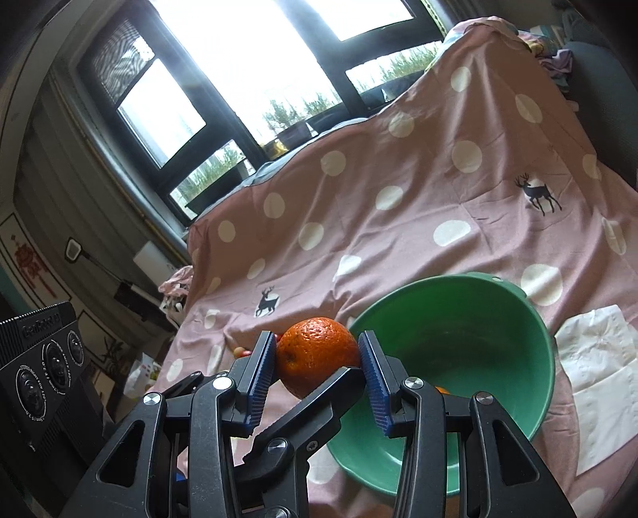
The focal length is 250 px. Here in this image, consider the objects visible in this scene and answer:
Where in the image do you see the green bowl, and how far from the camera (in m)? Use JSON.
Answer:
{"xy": [458, 330], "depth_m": 0.235}

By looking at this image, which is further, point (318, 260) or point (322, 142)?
point (322, 142)

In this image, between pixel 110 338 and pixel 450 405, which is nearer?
pixel 450 405

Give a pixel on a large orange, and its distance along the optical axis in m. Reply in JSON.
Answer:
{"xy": [316, 354], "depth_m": 0.102}

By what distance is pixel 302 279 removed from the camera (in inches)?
20.02

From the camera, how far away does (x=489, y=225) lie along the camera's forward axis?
12.83 inches

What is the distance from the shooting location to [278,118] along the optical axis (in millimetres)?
1129

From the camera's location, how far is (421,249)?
37.9 cm

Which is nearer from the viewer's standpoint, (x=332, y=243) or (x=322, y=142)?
(x=332, y=243)

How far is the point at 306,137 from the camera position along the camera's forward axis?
47.98 inches

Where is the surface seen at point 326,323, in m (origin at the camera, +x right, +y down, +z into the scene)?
(0.004, 0.024, 0.113)

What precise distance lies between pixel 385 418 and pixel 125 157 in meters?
1.735

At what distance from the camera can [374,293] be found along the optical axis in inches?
13.09

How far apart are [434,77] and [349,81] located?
70.1 cm

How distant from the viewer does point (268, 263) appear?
640mm

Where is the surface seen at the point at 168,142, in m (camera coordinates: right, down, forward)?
(-0.897, -0.790, 1.122)

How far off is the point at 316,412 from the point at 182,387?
10.3 cm

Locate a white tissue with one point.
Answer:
[598,378]

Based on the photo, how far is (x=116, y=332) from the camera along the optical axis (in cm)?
178.7

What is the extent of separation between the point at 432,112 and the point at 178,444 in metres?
0.642
